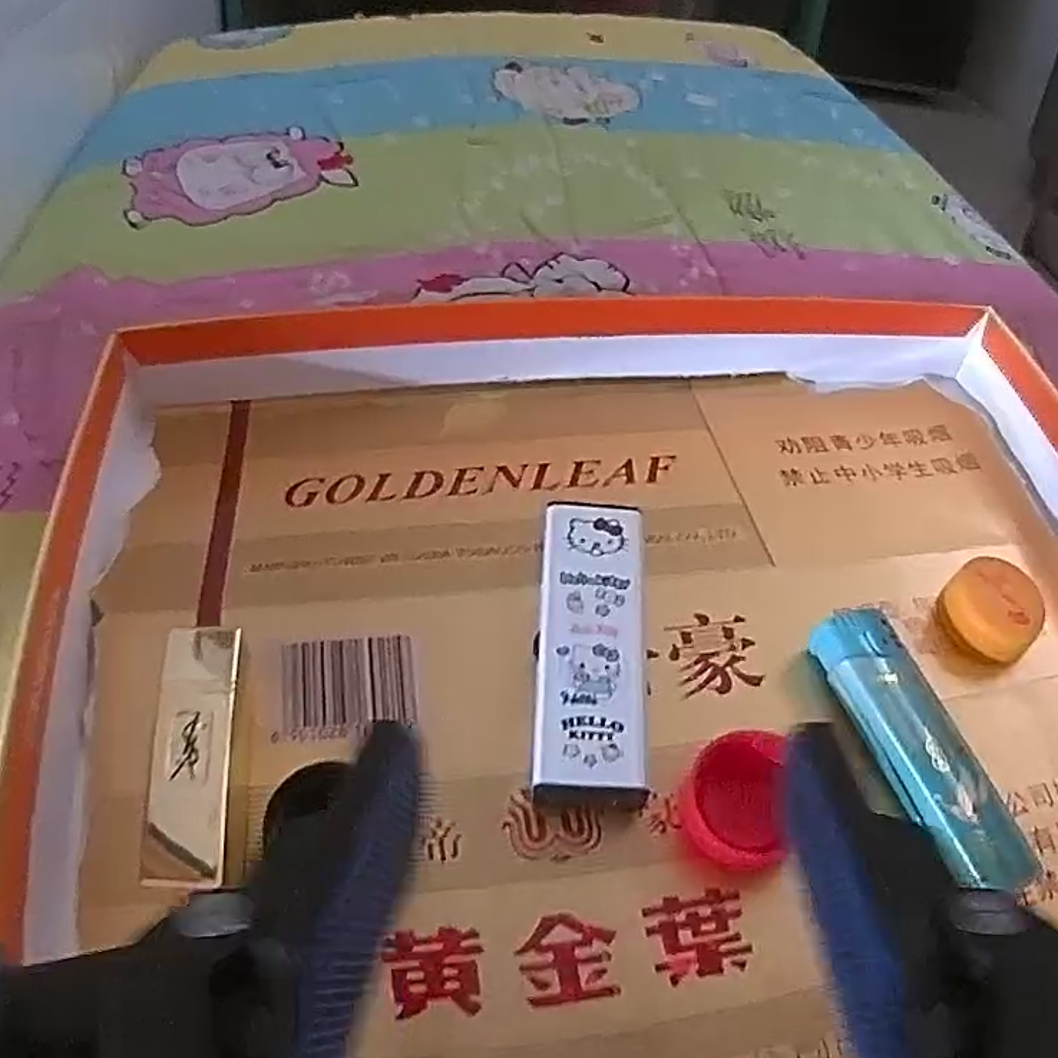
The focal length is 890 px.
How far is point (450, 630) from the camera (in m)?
0.212
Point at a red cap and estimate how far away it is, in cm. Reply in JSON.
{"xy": [739, 800], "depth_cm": 18.8}
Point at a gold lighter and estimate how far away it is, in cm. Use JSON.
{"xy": [185, 747], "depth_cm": 16.4}
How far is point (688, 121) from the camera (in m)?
0.470
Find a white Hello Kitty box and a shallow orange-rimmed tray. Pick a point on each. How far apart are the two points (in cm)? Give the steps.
White Hello Kitty box: at (591, 661), depth ≈ 19.8 cm
Shallow orange-rimmed tray: at (66, 536), depth ≈ 19.0 cm
Gap in the image plane ≈ 13.3 cm
Depth gap = 19.8 − 19.0 = 0.8 cm
Total distance = √(gap in the image plane² + depth gap²) = √(13.3² + 0.8²) = 13.3 cm
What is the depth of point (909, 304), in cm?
29.3
